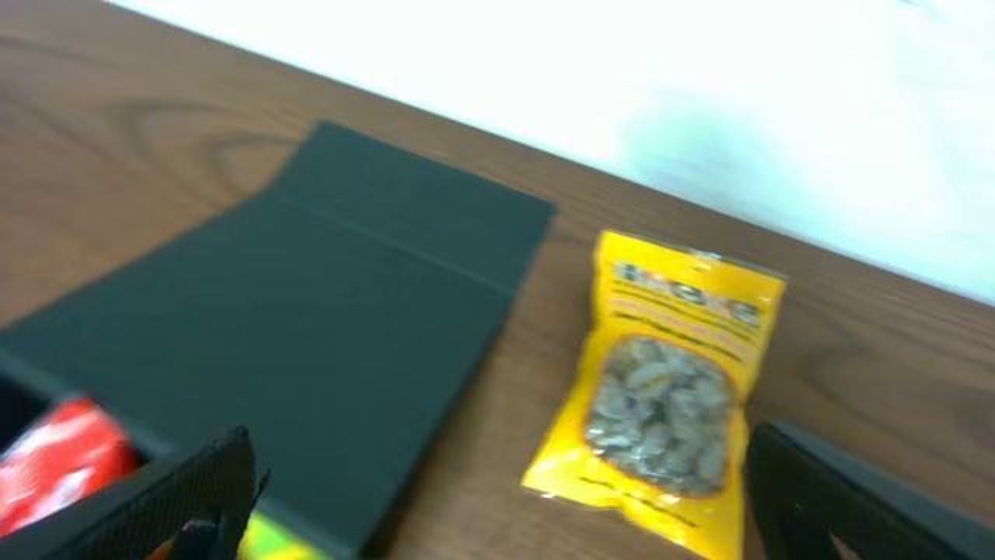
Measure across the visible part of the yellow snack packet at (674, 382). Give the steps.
True size ≈ 16.7 cm
Opposite edges: (631, 520), (715, 255)
Size in pixels = √((715 − 631)² + (520 − 255)²) = 278 px
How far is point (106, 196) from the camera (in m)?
0.367
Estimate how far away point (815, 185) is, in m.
0.326
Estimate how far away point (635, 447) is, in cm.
26.2
